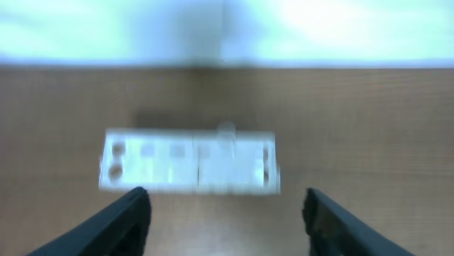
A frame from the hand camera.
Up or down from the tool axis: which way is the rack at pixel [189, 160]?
down
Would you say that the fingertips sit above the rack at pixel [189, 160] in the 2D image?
no
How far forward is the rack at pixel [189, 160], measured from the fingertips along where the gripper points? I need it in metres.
0.118 m
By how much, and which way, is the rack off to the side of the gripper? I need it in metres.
0.040 m to the left
